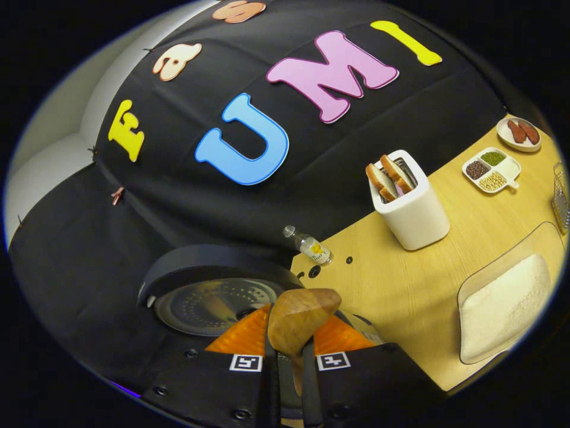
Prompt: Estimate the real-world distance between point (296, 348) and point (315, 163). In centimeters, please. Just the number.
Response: 59.0

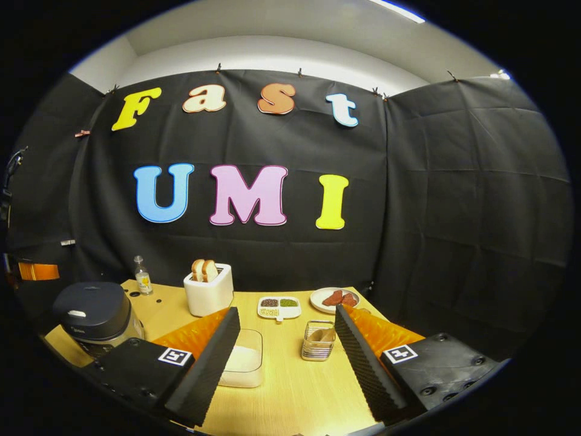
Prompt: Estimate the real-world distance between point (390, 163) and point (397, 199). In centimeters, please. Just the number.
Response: 28.6

